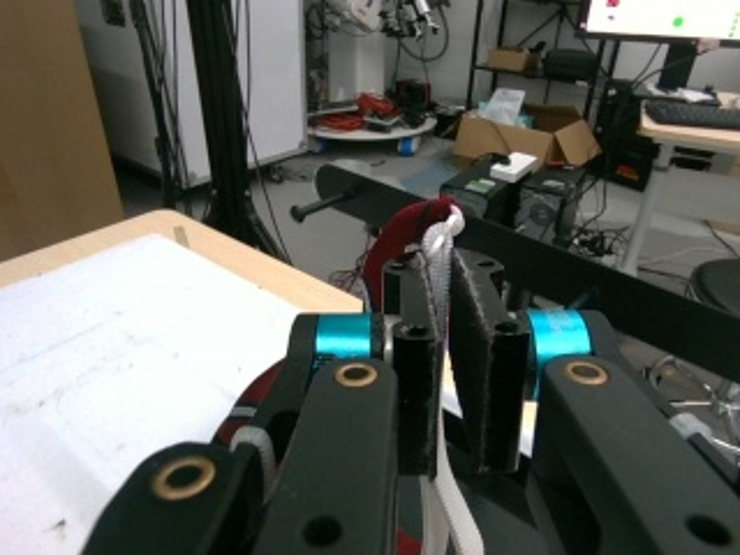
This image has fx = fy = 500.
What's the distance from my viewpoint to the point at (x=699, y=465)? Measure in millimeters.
51
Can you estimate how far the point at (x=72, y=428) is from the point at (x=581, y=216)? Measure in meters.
2.216
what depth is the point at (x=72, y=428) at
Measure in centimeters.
36.1
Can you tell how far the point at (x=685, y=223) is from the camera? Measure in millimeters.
2217
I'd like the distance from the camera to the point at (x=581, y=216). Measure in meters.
2.213
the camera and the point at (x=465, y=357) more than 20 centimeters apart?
No
